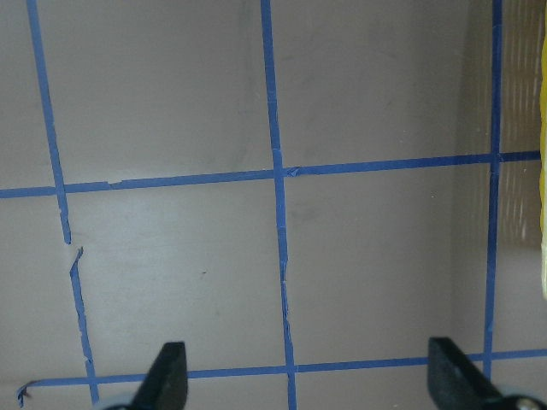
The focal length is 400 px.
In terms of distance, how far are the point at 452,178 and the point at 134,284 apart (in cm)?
38.2

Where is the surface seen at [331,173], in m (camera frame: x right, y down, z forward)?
(0.063, -0.036, 0.438)

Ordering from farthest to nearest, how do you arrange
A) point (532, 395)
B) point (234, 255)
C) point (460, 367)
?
point (532, 395)
point (234, 255)
point (460, 367)

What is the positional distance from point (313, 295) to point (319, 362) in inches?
3.46

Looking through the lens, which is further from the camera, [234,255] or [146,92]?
[234,255]

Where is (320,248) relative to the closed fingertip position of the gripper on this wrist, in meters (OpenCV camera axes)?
(0.040, -0.009, 0.295)

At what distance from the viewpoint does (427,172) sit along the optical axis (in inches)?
17.21

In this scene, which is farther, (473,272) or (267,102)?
(473,272)

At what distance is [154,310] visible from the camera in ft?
1.546

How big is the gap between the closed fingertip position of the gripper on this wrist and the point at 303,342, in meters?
0.335

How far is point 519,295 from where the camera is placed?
46.4 centimetres

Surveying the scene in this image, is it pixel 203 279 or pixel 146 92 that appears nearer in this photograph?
pixel 146 92

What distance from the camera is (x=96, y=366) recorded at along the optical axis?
48.6cm

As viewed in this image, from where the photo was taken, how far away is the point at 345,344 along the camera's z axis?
477mm

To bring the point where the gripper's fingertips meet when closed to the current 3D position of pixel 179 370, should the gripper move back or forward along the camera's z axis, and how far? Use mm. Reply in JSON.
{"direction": "back", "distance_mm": 26}

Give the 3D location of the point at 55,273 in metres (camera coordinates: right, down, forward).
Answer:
(-0.256, 0.079, 0.464)

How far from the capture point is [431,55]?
0.414 m

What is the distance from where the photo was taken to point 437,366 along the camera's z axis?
0.450ft

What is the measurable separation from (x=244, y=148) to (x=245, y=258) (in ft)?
0.413

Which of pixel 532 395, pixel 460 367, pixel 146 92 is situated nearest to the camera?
pixel 460 367

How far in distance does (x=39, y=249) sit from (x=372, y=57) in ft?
1.409

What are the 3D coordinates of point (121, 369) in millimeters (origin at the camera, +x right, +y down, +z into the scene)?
(-188, 201, 487)

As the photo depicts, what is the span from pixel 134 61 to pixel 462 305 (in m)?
0.460

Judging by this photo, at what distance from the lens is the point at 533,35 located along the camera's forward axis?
40.9 cm

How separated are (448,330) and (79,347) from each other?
0.445m

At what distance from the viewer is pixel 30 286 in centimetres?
46.7

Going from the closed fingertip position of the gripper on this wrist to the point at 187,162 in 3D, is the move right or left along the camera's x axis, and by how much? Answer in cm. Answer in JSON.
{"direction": "left", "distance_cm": 10.8}
